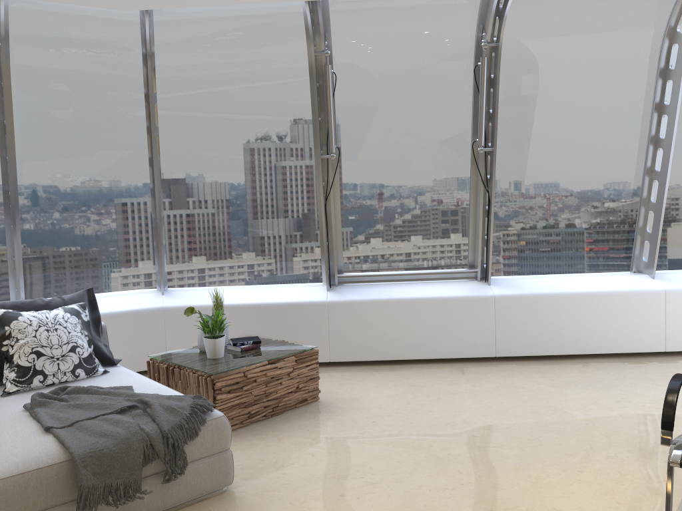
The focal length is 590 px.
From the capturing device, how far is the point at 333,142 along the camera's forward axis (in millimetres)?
5198

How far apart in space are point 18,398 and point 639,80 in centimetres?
541

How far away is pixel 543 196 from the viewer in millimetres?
5631

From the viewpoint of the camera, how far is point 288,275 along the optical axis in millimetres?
5981

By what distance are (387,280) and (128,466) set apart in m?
3.50

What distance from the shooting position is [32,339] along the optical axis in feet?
11.8

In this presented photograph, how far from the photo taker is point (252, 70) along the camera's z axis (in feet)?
17.3

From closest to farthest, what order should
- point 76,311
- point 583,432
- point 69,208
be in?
point 583,432, point 76,311, point 69,208

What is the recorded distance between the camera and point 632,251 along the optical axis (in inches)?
228

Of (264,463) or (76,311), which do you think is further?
(76,311)

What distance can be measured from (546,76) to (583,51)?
1.18 ft

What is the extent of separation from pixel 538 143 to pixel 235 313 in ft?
10.6

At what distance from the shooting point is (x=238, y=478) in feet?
10.7

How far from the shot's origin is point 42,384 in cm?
355

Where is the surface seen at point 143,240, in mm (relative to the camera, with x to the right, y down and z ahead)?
(-1942, -147, 5807)

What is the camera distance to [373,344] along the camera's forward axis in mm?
5500

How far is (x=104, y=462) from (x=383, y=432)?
184 cm

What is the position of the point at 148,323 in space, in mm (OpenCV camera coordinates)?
(-1791, 634, 5485)

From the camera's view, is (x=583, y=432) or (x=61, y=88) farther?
(x=61, y=88)

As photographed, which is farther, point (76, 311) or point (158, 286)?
point (158, 286)

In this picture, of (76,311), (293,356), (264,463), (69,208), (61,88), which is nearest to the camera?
(264,463)

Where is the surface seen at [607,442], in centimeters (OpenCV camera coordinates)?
(160, 113, 354)

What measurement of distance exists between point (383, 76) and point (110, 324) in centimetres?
331
